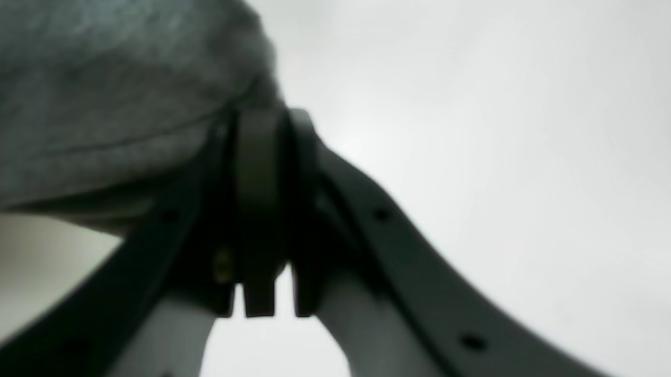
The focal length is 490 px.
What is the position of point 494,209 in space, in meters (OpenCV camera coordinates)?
(0.074, 0.010, 0.246)

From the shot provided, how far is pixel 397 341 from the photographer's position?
0.225 ft

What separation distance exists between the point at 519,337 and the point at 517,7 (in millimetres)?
187

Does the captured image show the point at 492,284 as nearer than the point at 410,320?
No

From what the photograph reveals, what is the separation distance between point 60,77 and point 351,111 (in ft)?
0.343

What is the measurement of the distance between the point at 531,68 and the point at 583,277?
0.464 feet

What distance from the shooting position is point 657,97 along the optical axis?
291 millimetres

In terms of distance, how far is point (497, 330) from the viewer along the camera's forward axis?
0.064 m

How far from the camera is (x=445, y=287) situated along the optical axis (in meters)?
0.070

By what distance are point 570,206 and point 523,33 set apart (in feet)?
0.342

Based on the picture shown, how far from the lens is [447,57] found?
8.01 inches

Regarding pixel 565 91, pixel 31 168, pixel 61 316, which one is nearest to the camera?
pixel 61 316

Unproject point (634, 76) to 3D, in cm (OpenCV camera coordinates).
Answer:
(15.4, -5.9, 27.3)

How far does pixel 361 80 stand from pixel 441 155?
5.5cm

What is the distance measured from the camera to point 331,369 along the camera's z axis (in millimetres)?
212

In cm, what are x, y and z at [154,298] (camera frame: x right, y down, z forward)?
(-2.4, 1.5, 6.4)

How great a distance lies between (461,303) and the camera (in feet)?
0.221

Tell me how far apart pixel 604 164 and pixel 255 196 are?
249 millimetres

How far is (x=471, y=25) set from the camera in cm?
20.5

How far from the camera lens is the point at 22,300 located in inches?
5.61

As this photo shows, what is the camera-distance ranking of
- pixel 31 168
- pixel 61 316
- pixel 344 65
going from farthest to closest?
1. pixel 344 65
2. pixel 31 168
3. pixel 61 316

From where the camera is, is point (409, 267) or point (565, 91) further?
point (565, 91)

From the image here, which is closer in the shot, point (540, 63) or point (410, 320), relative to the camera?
point (410, 320)
